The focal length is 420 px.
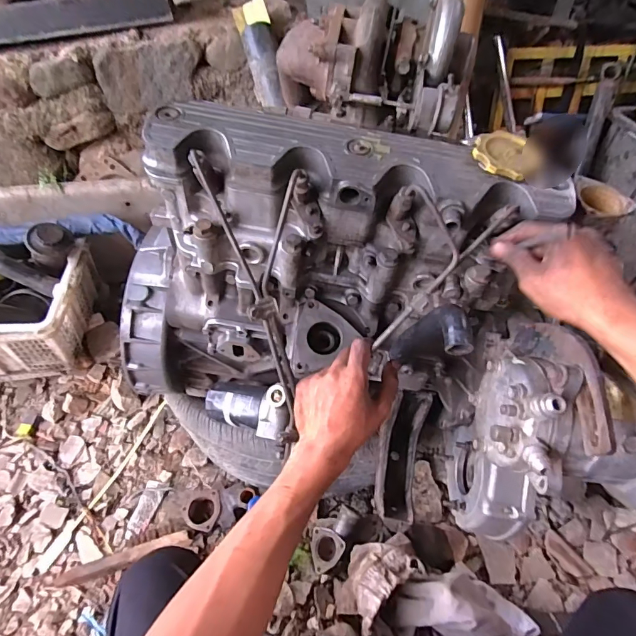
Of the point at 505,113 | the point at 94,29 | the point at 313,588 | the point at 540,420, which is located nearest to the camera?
the point at 540,420

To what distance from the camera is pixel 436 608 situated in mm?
619

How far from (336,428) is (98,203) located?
977 millimetres

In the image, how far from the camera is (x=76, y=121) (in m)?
0.992

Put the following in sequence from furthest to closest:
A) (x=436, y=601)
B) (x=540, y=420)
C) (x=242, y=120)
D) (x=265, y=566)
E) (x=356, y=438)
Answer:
(x=436, y=601)
(x=242, y=120)
(x=356, y=438)
(x=540, y=420)
(x=265, y=566)

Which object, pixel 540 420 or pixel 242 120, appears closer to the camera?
pixel 540 420

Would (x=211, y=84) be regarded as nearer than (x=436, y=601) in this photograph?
No

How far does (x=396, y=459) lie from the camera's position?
29.54 inches

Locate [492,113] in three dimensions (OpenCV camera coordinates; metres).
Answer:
(0.450, -0.527, 1.092)

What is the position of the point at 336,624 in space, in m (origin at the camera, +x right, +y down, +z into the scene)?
(0.031, 0.520, 0.710)

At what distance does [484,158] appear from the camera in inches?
18.10

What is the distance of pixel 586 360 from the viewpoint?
0.387 metres

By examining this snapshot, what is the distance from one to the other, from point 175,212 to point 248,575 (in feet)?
1.368

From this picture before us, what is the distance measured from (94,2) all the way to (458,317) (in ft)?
3.664

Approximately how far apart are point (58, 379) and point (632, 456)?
45.11 inches

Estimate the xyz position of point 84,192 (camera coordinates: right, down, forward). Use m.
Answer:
(-0.602, -0.324, 1.067)

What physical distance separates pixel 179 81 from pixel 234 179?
69.6 cm

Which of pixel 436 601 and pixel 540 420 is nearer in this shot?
pixel 540 420

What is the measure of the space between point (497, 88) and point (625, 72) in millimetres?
285

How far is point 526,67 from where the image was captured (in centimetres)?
106.3

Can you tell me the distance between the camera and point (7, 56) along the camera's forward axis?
93.0cm

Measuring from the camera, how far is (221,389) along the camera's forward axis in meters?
0.700

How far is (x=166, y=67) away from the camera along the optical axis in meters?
0.965
